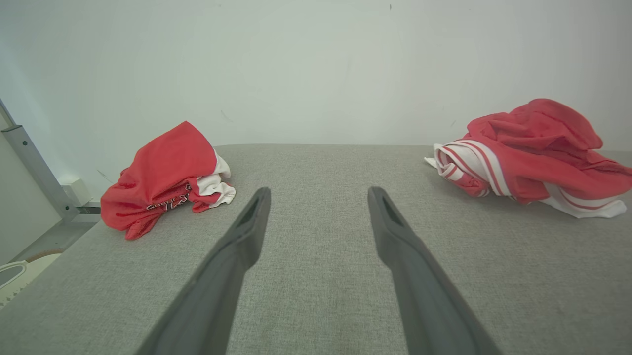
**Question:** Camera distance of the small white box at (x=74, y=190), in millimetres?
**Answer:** 725 millimetres

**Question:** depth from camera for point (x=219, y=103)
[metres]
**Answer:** 0.60 metres

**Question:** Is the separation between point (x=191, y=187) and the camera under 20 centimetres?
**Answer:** no

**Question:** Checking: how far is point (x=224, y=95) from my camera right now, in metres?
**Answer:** 0.59 metres

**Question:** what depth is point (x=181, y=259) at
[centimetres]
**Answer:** 24 centimetres

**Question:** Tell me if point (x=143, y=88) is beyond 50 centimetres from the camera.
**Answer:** yes

